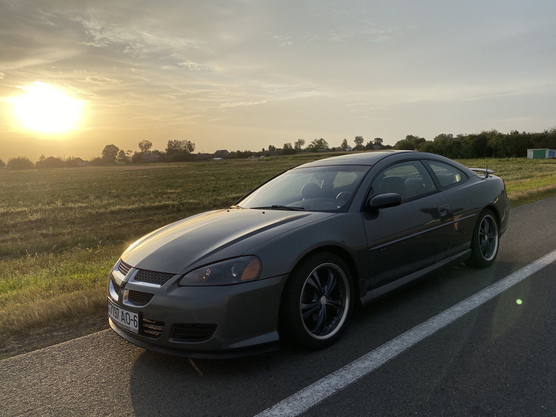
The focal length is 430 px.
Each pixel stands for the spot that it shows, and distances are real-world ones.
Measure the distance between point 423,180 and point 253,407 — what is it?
2.92 m

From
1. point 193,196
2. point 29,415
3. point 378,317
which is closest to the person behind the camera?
point 29,415

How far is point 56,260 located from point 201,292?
7.78 metres

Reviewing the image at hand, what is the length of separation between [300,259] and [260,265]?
335 mm

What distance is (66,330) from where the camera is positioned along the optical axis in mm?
3702

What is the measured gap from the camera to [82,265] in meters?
7.22

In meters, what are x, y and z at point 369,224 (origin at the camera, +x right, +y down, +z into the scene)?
(0.75, 0.13, 3.53)

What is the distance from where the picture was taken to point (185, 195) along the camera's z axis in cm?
2389

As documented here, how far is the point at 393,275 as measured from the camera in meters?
3.71

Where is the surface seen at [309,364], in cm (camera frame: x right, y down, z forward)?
(21, 104, 288)

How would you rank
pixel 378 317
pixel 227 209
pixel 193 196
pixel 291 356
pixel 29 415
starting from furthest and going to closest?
pixel 193 196, pixel 227 209, pixel 378 317, pixel 291 356, pixel 29 415

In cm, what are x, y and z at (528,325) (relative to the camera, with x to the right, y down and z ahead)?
(192, 90, 331)

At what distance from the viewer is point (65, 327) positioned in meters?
3.79

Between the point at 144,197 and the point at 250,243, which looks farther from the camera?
the point at 144,197

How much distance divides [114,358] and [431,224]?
9.73ft

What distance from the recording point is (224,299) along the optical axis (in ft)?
8.78

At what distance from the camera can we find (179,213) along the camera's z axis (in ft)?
55.3

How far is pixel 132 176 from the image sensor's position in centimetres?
4679

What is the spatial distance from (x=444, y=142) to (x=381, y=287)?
73.6 meters

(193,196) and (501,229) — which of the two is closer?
(501,229)

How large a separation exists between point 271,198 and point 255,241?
134 cm

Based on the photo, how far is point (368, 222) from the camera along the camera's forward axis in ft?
11.6
